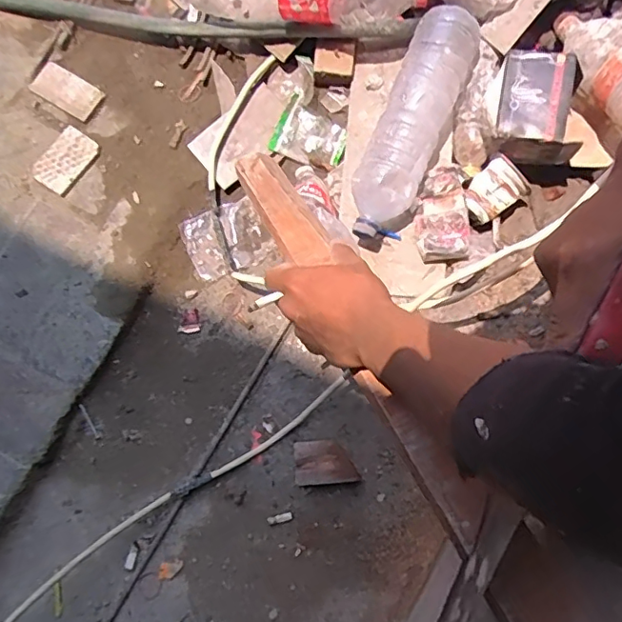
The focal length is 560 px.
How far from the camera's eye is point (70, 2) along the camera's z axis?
2.797 ft

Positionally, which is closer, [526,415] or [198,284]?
[526,415]

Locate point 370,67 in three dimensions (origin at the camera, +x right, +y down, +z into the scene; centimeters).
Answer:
(8.6, -35.3, 80.0)

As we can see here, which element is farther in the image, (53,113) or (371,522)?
(53,113)

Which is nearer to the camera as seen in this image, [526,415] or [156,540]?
[526,415]

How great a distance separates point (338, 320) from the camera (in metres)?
0.448

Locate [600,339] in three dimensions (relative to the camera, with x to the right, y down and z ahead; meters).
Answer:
(0.169, 0.017, 0.324)

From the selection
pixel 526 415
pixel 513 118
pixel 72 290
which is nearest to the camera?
pixel 526 415

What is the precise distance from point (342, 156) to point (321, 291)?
397 millimetres

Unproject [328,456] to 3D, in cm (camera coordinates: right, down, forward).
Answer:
(2.2, 18.2, 69.9)

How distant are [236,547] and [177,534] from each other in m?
0.077

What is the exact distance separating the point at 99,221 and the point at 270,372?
32.5 centimetres

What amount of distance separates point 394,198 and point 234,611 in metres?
0.549

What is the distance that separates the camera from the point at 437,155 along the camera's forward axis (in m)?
0.756

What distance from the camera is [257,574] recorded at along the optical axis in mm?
697

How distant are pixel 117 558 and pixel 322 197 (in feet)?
1.760

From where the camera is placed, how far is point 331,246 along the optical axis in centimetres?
54.0

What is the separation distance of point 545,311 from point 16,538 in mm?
750

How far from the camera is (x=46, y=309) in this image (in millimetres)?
756

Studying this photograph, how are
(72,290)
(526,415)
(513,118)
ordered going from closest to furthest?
(526,415)
(513,118)
(72,290)

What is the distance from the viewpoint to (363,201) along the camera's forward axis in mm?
709

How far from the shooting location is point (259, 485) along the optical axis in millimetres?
721

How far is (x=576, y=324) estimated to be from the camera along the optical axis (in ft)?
1.100
